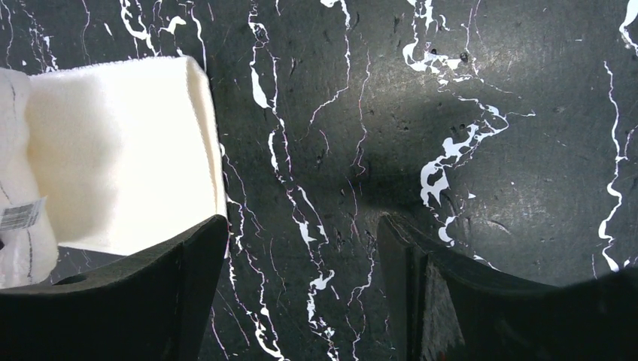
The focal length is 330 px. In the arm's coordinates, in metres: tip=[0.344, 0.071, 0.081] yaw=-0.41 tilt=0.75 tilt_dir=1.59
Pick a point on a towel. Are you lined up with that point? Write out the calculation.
Towel: pixel (125, 158)
Going straight down, the gripper lands at: (341, 190)
Error right in the picture ≈ -0.166 m
Error up in the picture ≈ 0.015 m
Picture right, in the arm's axes = (cos(yaw), sin(yaw)) = (cos(-0.41), sin(-0.41)) = (0.917, -0.399)
Picture up, in the arm's axes = (-sin(yaw), cos(yaw)) = (0.399, 0.917)
Move = error right * picture right + error up * picture up = -0.166 * (0.917, -0.399) + 0.015 * (0.399, 0.917) = (-0.146, 0.080) m
Goal = tip + move = (0.344, 0.071) + (-0.146, 0.080) = (0.198, 0.151) m
Distance to move = sqrt((-0.146)^2 + 0.080^2) = 0.166 m
Lined up (within 0.02 m)? 0.166 >= 0.02, so no
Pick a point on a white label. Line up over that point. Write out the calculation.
White label: pixel (20, 216)
Going straight down, the gripper lands at: (341, 190)
Error right in the picture ≈ -0.173 m
Error up in the picture ≈ -0.012 m
Picture right, in the arm's axes = (cos(yaw), sin(yaw)) = (cos(-0.41), sin(-0.41)) = (0.917, -0.399)
Picture up, in the arm's axes = (-sin(yaw), cos(yaw)) = (0.399, 0.917)
Move = error right * picture right + error up * picture up = -0.173 * (0.917, -0.399) + (-0.012) * (0.399, 0.917) = (-0.163, 0.058) m
Goal = tip + move = (0.344, 0.071) + (-0.163, 0.058) = (0.181, 0.129) m
Distance to move = sqrt((-0.163)^2 + 0.058^2) = 0.173 m
Lined up before the move (within 0.02 m)? 0.173 >= 0.02, so no
